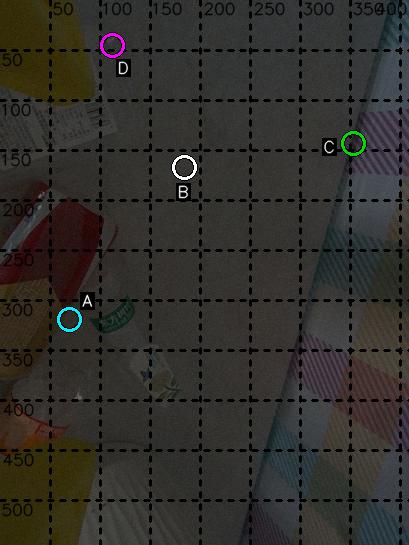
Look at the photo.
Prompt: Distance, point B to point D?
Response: Approximately 12.0 centimetres

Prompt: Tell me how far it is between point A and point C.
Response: Approximately 46.4 centimetres

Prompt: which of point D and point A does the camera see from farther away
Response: Point A

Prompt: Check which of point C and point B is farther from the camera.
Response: Point C

